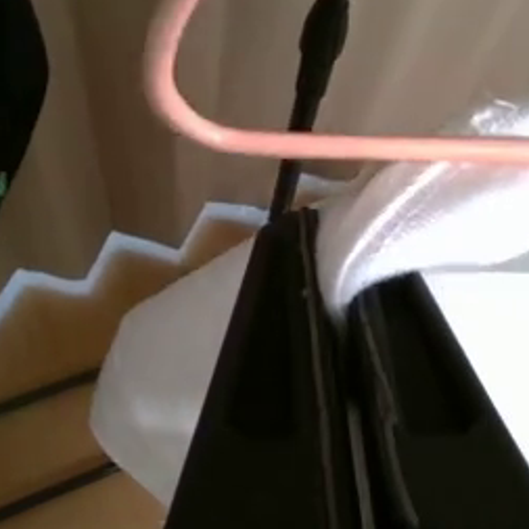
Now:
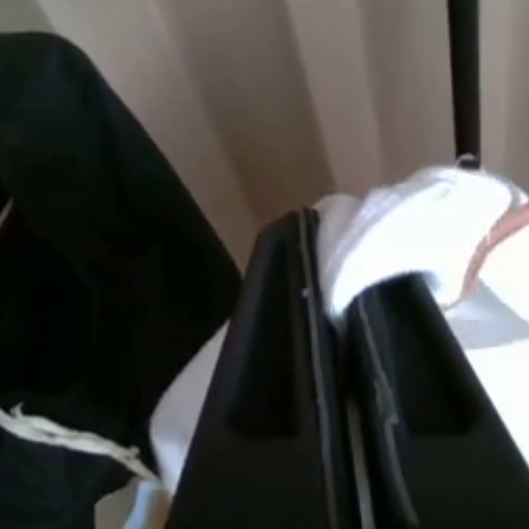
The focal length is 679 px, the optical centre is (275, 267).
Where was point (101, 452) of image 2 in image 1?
out of view
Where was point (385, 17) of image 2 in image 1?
out of view
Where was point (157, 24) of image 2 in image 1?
out of view
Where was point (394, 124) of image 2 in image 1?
out of view
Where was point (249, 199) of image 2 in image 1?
out of view
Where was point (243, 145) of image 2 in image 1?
out of view
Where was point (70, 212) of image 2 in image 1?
out of view
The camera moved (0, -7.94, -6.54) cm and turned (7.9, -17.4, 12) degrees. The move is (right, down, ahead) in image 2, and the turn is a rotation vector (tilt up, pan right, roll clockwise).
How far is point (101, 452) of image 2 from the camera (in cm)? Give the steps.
In image 1: out of view, so can't triangulate
Depth ≈ 48.6 cm
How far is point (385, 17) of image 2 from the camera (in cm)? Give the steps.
In image 1: out of view, so can't triangulate
Depth ≈ 76.1 cm
